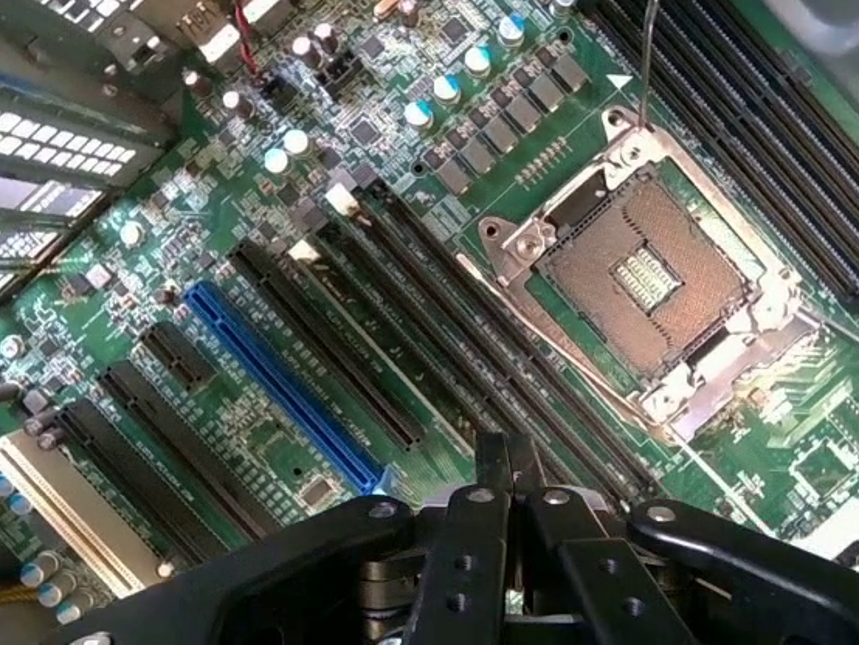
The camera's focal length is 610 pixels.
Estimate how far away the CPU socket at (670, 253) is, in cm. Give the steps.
Actual size ≈ 7.8 cm
Edge pixels: (560, 352), (731, 199)
Apparent size = sqrt((731 - 560)^2 + (352 - 199)^2) = 229 px
Depth = focal length * actual size / apparent size = 610 * 7.8 / 229 = 20.8 cm
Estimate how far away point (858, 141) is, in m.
0.206
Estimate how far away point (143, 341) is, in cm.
20.3
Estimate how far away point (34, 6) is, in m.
0.148
